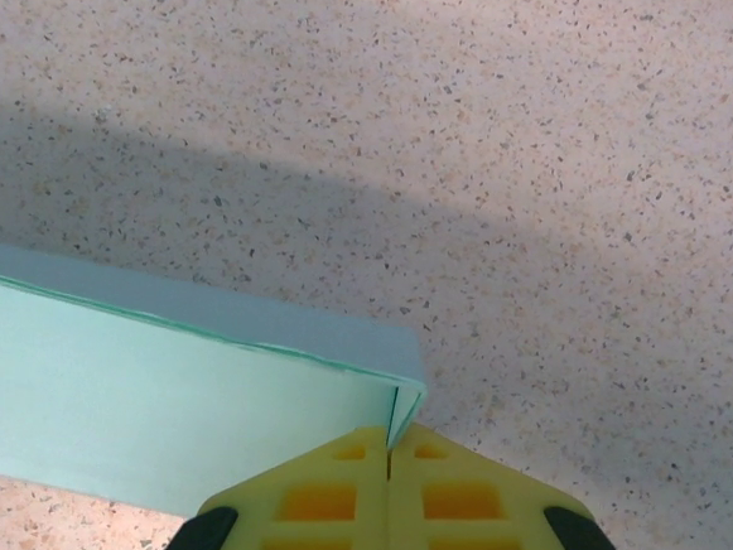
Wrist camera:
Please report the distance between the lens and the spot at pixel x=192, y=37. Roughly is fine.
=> approximately 248 mm
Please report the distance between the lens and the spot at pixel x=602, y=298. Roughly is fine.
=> approximately 218 mm
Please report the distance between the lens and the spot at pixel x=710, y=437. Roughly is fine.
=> approximately 203 mm
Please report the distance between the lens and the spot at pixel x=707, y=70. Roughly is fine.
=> approximately 251 mm
